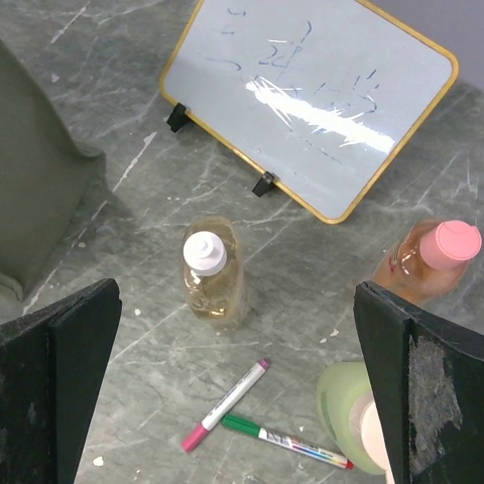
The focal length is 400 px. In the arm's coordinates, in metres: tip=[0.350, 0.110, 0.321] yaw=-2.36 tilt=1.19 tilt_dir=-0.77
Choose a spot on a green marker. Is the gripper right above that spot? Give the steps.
Green marker: at (238, 424)
Where the gripper would land: (260, 339)
Error right in the image ≈ -0.022 m
Error up in the image ≈ -0.088 m
Image right, in the arm's axes = (cos(yaw), sin(yaw)) = (cos(-2.36), sin(-2.36)) = (-0.710, -0.704)
Image up, in the arm's axes = (-sin(yaw), cos(yaw)) = (0.704, -0.710)
Move = error right × image right + error up × image up = -0.022 × (-0.710, -0.704) + (-0.088) × (0.704, -0.710) = (-0.046, 0.078) m
Target = tip + move = (0.350, 0.110) + (-0.046, 0.078) = (0.304, 0.188) m
Length of the move = √((-0.046)² + 0.078²) = 0.091 m
Lined up (within 0.02 m)? 0.091 ≥ 0.02, so no
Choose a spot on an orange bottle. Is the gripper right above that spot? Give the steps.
Orange bottle: at (427, 264)
Where the gripper would land: (260, 339)
Error right in the image ≈ 0.126 m
Error up in the image ≈ 0.042 m
Image right, in the arm's axes = (cos(yaw), sin(yaw)) = (cos(-2.36), sin(-2.36)) = (-0.710, -0.704)
Image up, in the arm's axes = (-sin(yaw), cos(yaw)) = (0.704, -0.710)
Move = error right × image right + error up × image up = 0.126 × (-0.710, -0.704) + 0.042 × (0.704, -0.710) = (-0.060, -0.119) m
Target = tip + move = (0.350, 0.110) + (-0.060, -0.119) = (0.290, -0.009) m
Length of the move = √((-0.060)² + (-0.119)²) = 0.133 m
Lined up (within 0.02 m)? 0.133 ≥ 0.02, so no
